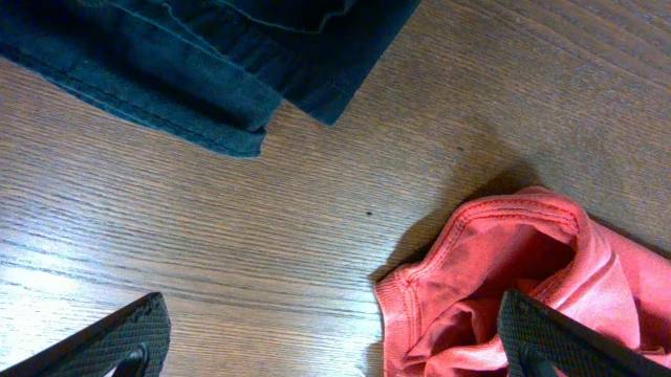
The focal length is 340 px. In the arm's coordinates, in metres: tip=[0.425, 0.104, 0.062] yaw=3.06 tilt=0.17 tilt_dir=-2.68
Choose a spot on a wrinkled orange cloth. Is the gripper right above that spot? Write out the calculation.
Wrinkled orange cloth: pixel (520, 241)
Going straight down, the gripper lands at: (313, 206)
Error right in the image ≈ 0.100 m
Error up in the image ≈ -0.017 m
Image right, in the arm's axes = (cos(yaw), sin(yaw)) = (cos(3.06), sin(3.06)) = (-0.997, 0.082)
Image up, in the arm's axes = (-sin(yaw), cos(yaw)) = (-0.082, -0.997)
Move = error right · image right + error up · image up = 0.100 · (-0.997, 0.082) + (-0.017) · (-0.082, -0.997) = (-0.098, 0.025) m
New position = tip + move = (0.425, 0.104) + (-0.098, 0.025) = (0.327, 0.129) m
Length of the move = √((-0.098)² + 0.025²) = 0.101 m
Lined up (within 0.02 m)? 0.101 ≥ 0.02, so no
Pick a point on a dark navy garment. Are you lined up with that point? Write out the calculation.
Dark navy garment: pixel (190, 66)
Going straight down, the gripper lands at: (313, 206)
Error right in the image ≈ -0.038 m
Error up in the image ≈ 0.063 m
Image right, in the arm's axes = (cos(yaw), sin(yaw)) = (cos(3.06), sin(3.06)) = (-0.997, 0.082)
Image up, in the arm's axes = (-sin(yaw), cos(yaw)) = (-0.082, -0.997)
Move = error right · image right + error up · image up = -0.038 · (-0.997, 0.082) + 0.063 · (-0.082, -0.997) = (0.033, -0.066) m
New position = tip + move = (0.425, 0.104) + (0.033, -0.066) = (0.458, 0.038) m
Length of the move = √(0.033² + (-0.066)²) = 0.074 m
Lined up (within 0.02 m)? 0.074 ≥ 0.02, so no
